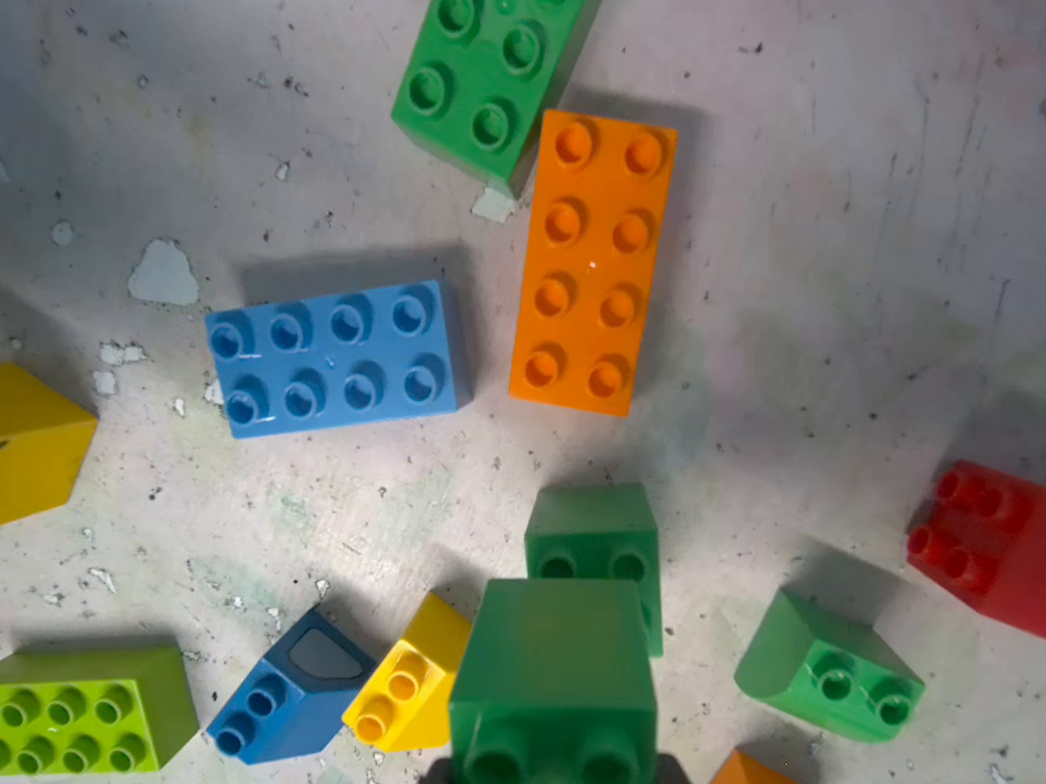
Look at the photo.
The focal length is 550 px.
(1) If depth keying removed only the more distant of the green square brick near [818, 667] and the tall dark green lego brick near [552, 707], would the tall dark green lego brick near [552, 707] stay in the picture? Answer in JSON.
Solution: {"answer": "yes"}
(2) If the green square brick near [818, 667] slid into the tall dark green lego brick near [552, 707], which way would the tall dark green lego brick near [552, 707] get knocked from the camera's view, left or right? Answer in JSON.
Solution: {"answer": "left"}
(3) Swiping on a touchscreen showing this image from the tall dark green lego brick near [552, 707] straight over to the green square brick near [818, 667], would the swipe go right or left? Answer in JSON.
Solution: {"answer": "right"}
(4) Towing the tall dark green lego brick near [552, 707] and the green square brick near [818, 667] away from the lens together, is the tall dark green lego brick near [552, 707] the trailing one? Answer in JSON.
Solution: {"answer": "yes"}
